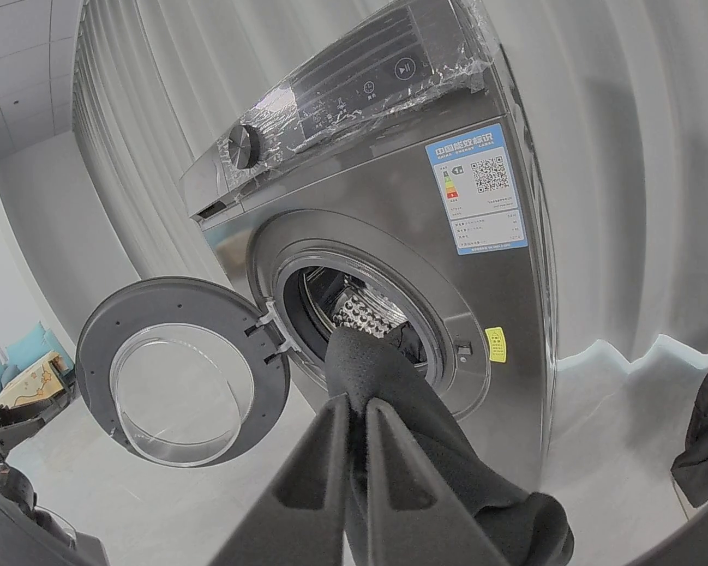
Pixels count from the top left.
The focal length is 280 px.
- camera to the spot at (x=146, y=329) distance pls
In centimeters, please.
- approximately 46.5 centimeters
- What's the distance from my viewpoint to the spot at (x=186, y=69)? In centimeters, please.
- approximately 82.2 centimeters
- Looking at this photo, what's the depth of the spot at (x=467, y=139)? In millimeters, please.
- approximately 203 millimeters
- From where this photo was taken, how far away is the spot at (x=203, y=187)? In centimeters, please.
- approximately 45.2 centimeters
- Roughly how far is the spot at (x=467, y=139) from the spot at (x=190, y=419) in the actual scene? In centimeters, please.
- approximately 68.3 centimeters
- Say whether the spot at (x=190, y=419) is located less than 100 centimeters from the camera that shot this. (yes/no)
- yes
